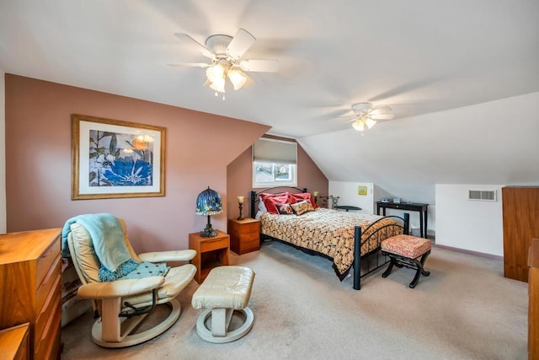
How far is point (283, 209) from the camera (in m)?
4.301
